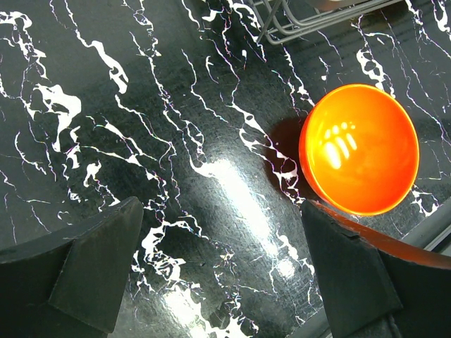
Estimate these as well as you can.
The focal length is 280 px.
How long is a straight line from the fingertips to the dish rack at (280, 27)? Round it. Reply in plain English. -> My estimate: 9in.
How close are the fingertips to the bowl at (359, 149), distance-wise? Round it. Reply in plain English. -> roughly 7in
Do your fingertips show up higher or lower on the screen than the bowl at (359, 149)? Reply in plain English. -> In the picture, the fingertips appear lower than the bowl at (359, 149).
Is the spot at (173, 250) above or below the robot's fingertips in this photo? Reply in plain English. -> The spot at (173, 250) appears below the robot's fingertips in the photo.
